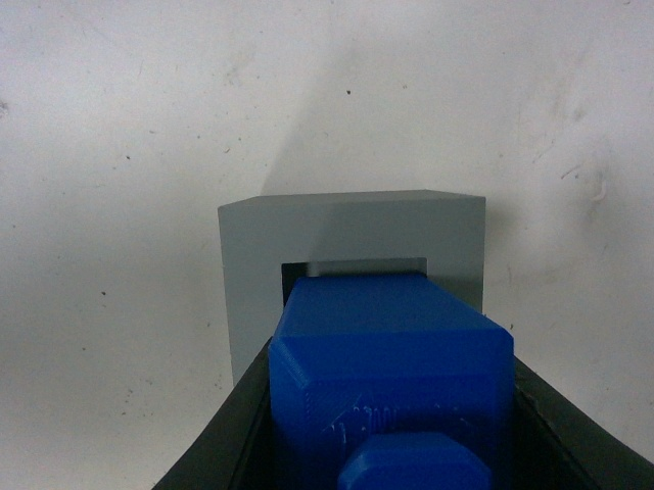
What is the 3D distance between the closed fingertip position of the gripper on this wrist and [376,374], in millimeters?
30

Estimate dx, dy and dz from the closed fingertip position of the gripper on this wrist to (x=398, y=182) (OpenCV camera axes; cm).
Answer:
(2.8, -5.7, 10.8)

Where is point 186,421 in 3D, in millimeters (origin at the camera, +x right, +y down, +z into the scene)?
(-80, 98, 230)

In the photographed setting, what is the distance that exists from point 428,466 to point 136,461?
0.764 feet

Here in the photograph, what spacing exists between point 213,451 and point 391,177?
16.8 centimetres

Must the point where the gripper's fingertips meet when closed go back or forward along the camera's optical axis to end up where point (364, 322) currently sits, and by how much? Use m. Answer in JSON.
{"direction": "back", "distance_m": 0.018}

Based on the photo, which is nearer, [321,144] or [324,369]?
[324,369]

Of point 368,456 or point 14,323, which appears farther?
point 14,323

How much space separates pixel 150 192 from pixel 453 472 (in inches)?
7.65

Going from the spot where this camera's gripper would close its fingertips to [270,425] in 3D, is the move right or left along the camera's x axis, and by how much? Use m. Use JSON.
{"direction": "left", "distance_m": 0.018}

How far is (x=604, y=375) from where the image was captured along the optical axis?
0.228 meters

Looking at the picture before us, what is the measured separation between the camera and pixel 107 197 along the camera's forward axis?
0.209m

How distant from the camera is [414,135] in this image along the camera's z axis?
0.671 ft

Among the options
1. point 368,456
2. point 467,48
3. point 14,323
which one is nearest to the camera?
point 368,456

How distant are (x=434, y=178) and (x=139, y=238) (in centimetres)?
15.7

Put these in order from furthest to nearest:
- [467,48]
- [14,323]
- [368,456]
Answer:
[14,323], [467,48], [368,456]

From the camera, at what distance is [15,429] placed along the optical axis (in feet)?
0.758

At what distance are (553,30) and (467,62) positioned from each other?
0.045m

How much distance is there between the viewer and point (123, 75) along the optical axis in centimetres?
19.9

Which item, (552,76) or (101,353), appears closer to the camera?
(552,76)

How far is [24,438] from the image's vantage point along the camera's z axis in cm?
23.2

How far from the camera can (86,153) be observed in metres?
0.205

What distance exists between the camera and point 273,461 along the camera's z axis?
0.252 ft

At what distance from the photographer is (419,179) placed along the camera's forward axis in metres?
0.208

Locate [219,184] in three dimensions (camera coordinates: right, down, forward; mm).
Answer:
(-55, -34, 208)

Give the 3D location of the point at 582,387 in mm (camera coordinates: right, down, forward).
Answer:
(145, 78, 229)

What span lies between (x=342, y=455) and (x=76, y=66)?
0.721ft
